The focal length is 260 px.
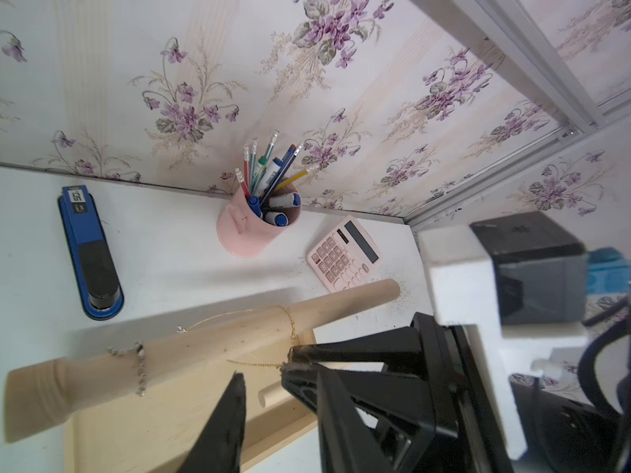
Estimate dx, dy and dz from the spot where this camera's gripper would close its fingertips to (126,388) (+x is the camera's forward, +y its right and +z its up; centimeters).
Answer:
(0.6, -6.7, -0.9)

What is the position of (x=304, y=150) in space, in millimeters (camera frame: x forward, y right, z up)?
(448, -22, 136)

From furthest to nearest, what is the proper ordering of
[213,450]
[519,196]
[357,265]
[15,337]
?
[519,196] > [357,265] > [15,337] > [213,450]

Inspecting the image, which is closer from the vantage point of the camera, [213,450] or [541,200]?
[213,450]

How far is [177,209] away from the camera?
38.9cm

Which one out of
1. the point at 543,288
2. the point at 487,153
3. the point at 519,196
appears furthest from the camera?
the point at 519,196

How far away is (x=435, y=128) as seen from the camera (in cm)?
49.9

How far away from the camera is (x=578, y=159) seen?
586 millimetres

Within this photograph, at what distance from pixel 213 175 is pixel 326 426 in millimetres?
415

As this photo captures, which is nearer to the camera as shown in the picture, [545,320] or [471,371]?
[545,320]

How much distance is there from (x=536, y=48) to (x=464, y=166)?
1.095 ft

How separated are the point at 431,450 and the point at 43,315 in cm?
36.9

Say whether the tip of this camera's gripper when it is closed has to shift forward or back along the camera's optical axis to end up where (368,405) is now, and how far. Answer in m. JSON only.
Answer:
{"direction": "forward", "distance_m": 0.045}

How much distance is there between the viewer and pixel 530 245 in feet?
0.315

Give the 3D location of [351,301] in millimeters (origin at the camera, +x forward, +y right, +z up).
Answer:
(197, 24, -44)

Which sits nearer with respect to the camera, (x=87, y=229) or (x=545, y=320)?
(x=545, y=320)

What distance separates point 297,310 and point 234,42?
26.4cm

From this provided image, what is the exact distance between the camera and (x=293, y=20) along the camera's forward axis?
269mm

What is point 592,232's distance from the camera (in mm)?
570

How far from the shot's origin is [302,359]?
16.5 cm

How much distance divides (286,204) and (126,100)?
0.228 metres

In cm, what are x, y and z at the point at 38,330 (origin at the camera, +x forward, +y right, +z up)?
(24.9, -29.4, -9.4)

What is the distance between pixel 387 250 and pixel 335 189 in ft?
0.677

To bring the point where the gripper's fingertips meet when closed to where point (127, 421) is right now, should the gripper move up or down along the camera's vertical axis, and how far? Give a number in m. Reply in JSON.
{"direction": "down", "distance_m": 0.138}

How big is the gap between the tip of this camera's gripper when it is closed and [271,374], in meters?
0.327

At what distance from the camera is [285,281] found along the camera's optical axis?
1.520 feet

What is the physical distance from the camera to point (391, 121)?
447 mm
